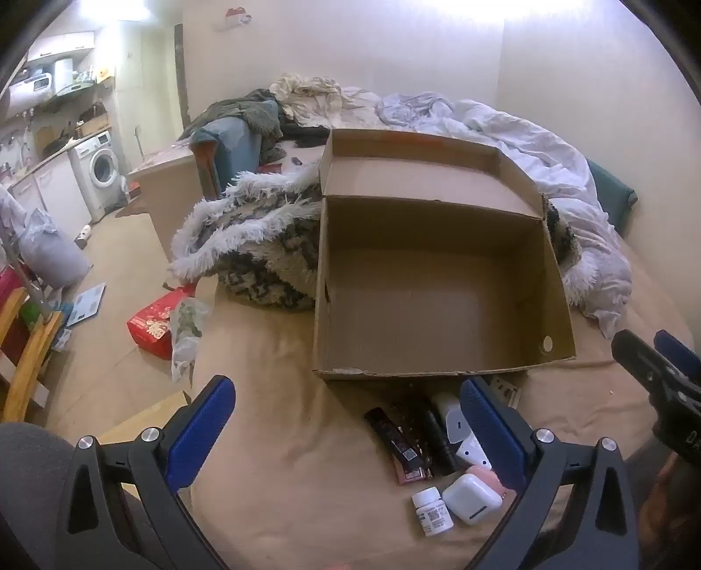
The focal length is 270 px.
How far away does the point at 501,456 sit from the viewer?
67mm

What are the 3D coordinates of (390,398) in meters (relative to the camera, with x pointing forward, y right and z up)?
(0.280, 0.047, -0.110)

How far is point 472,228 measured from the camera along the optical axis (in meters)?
0.309

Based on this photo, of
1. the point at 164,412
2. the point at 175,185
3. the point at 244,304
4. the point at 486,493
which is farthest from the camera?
the point at 175,185

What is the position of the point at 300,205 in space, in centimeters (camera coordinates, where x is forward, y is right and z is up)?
(35.0, -6.4, 12.7)

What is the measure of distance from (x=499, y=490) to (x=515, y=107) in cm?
202.6

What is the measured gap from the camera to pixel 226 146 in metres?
0.464

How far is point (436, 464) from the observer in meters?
0.217

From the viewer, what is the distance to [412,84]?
1271mm

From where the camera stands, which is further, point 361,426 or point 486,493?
point 361,426

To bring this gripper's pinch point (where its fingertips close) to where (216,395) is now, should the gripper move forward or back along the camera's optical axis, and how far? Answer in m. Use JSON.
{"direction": "back", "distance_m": 0.042}

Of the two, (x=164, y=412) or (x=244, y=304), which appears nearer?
(x=244, y=304)

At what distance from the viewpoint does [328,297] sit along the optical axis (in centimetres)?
32.2

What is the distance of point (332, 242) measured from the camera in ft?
1.149

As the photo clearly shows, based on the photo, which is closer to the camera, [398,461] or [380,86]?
[398,461]

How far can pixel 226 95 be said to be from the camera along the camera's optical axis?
46.39 inches

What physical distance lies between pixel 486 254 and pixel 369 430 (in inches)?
11.57

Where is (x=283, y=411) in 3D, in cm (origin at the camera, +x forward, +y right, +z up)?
(26.5, -6.9, -12.1)

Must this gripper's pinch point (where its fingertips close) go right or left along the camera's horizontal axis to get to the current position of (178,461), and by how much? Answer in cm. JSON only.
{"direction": "left", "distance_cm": 5.1}

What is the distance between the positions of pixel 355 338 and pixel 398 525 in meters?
0.219

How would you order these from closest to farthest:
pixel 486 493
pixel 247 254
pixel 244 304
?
1. pixel 486 493
2. pixel 247 254
3. pixel 244 304

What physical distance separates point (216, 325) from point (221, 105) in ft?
3.983

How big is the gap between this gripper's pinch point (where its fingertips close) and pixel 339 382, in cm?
17.4

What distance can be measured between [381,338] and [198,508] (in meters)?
0.288

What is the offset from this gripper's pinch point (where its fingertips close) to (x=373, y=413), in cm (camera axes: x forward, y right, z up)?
(13.0, 2.7, -8.3)

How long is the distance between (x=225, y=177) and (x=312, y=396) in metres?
0.487

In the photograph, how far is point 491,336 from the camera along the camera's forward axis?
32.3 cm
